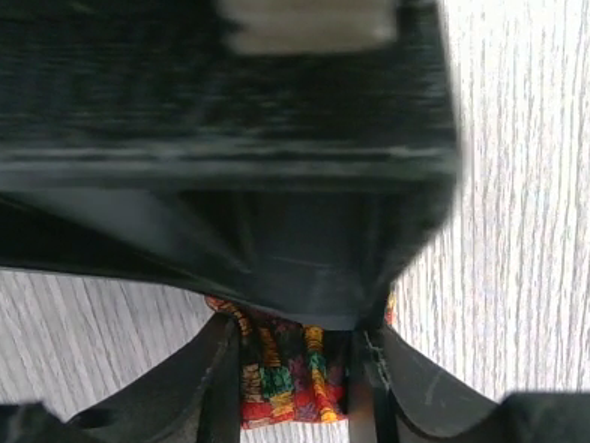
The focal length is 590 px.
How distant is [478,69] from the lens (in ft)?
0.45

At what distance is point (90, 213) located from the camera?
77 millimetres

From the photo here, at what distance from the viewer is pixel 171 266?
3.52 inches

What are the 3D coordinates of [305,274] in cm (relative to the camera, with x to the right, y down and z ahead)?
(0.2, 0.8, 9.1)

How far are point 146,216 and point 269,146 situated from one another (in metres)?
0.04

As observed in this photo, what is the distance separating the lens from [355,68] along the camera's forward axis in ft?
0.15

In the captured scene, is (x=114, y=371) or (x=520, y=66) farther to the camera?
(x=114, y=371)

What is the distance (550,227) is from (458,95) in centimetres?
4.5

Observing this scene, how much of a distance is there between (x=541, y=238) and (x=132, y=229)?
0.12 meters

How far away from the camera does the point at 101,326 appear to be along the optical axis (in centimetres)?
16.4

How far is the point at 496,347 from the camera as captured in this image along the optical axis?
0.553 ft

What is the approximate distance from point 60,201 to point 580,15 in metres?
0.12

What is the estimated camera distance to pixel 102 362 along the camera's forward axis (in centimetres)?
16.8

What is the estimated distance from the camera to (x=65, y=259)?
8.0 centimetres

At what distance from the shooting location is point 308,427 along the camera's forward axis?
17.9cm

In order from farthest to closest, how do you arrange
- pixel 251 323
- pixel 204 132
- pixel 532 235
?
pixel 532 235, pixel 251 323, pixel 204 132

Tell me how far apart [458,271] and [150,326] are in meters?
0.09

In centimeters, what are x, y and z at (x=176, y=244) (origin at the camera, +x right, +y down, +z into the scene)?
(-1.7, 0.3, 8.3)

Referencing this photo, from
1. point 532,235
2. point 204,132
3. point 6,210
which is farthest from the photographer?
point 532,235

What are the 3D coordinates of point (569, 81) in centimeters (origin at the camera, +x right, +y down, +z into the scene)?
(6.6, -3.3, 13.8)

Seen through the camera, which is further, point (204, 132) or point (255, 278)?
point (255, 278)

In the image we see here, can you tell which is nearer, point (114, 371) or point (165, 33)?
point (165, 33)

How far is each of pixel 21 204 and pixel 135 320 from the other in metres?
0.09
